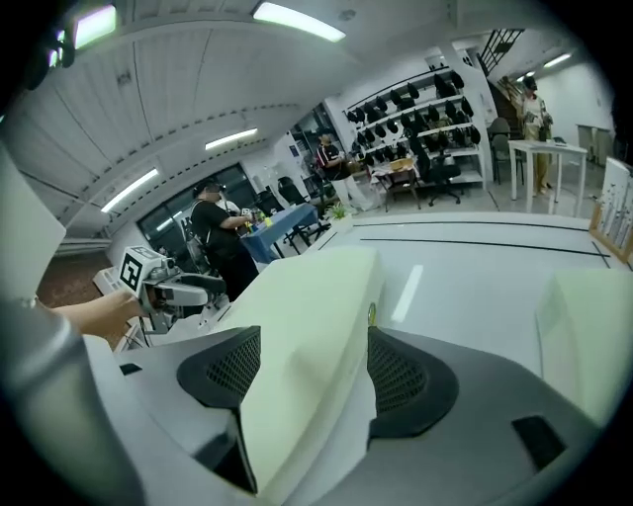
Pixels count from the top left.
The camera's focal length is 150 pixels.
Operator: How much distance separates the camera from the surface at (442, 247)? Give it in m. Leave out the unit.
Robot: 0.224
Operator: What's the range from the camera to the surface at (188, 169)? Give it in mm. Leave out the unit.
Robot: 2962
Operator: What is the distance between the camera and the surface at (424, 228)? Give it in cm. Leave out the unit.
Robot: 28.6
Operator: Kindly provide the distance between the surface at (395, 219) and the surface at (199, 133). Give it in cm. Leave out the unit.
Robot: 336.2
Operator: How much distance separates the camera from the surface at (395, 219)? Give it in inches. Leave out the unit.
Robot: 14.8
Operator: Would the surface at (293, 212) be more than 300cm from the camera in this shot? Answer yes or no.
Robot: No
